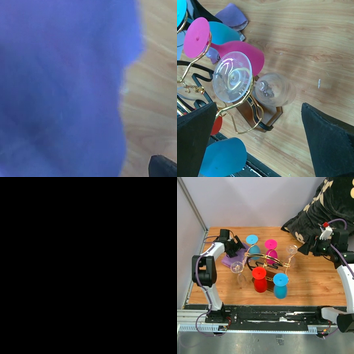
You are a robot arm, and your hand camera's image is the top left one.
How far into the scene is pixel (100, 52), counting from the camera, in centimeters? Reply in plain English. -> Pixel (100, 52) is at a depth of 19.6 cm.
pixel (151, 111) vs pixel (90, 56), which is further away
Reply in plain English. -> Given pixel (151, 111) and pixel (90, 56), the farther one from the lens is pixel (151, 111).
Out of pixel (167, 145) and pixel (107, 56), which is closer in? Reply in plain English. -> In the depth comparison of pixel (167, 145) and pixel (107, 56), the closer one is pixel (107, 56).
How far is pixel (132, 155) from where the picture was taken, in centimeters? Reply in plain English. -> The image puts pixel (132, 155) at a depth of 28.5 cm.
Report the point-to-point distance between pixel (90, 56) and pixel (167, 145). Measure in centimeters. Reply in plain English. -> The straight-line distance between pixel (90, 56) and pixel (167, 145) is 16.2 cm.
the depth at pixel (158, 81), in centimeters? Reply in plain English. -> Pixel (158, 81) sits 27.0 cm from the camera.
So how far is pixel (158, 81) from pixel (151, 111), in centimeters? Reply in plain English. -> Going straight from pixel (158, 81) to pixel (151, 111) covers 2.6 cm.
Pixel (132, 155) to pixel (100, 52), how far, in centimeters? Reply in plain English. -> From pixel (132, 155) to pixel (100, 52) it is 12.5 cm.
